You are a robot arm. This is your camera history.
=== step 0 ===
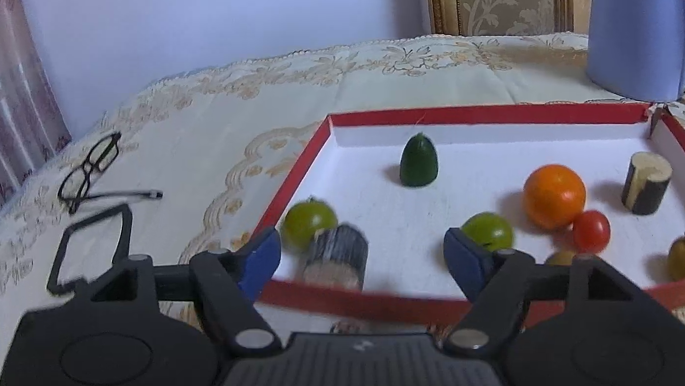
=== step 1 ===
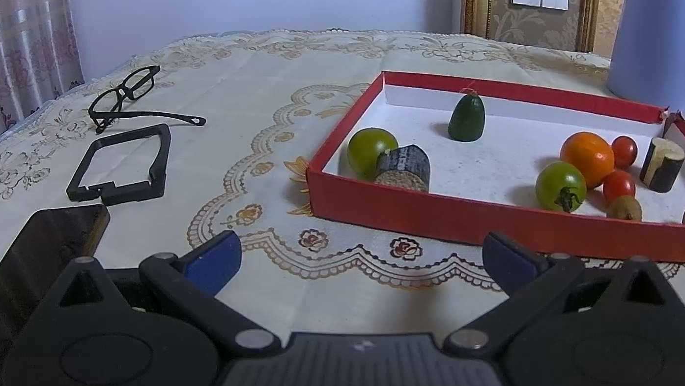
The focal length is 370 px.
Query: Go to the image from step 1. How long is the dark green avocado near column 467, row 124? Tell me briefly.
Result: 41 mm, roughly.
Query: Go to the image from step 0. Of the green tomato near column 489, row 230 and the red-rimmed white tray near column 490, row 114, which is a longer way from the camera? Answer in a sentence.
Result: The farther one is the red-rimmed white tray.
